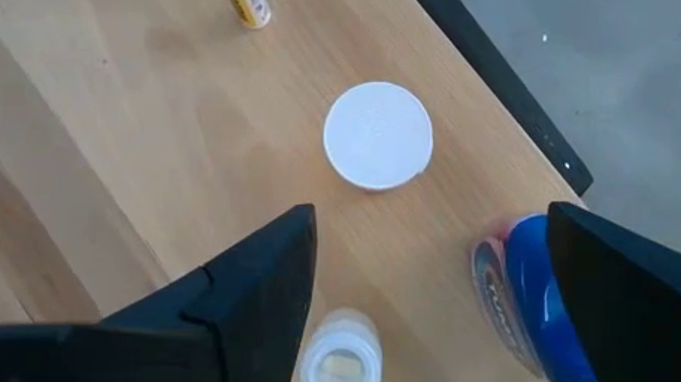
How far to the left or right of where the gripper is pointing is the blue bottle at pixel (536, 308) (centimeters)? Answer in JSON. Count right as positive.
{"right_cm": 4}
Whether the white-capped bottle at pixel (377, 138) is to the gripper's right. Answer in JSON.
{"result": false}
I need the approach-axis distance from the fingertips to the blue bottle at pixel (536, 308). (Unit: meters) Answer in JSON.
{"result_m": 0.04}
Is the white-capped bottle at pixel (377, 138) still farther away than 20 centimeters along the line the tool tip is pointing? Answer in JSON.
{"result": false}
